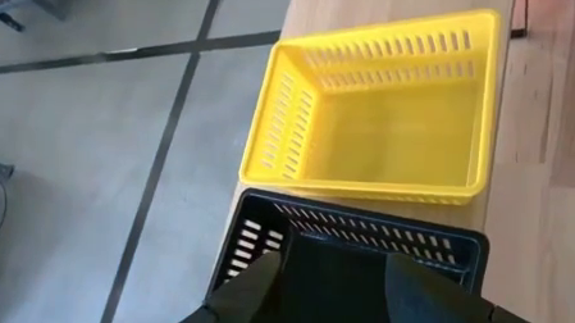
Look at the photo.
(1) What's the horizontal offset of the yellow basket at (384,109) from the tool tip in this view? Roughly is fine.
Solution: Taken left-right from the claw, the yellow basket at (384,109) is located 6cm to the right.
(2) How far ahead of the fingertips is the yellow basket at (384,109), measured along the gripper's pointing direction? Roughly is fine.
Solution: Depth-wise, along the approach, the yellow basket at (384,109) lies in front of the fingers by 27cm.
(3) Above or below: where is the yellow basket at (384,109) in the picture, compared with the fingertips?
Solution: The yellow basket at (384,109) appears above the fingertips in the picture.
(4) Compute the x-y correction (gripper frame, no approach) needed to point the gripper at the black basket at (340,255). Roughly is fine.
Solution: In the gripper's own frame, pointing the fingers straight at the black basket at (340,255) calls for a shift of 1cm to the right and 8cm down.
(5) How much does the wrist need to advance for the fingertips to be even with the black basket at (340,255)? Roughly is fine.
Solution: The gripper's remaining advance to be level with the black basket at (340,255) is 16cm.
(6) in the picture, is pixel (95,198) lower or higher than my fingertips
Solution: Pixel (95,198) is higher in the picture.
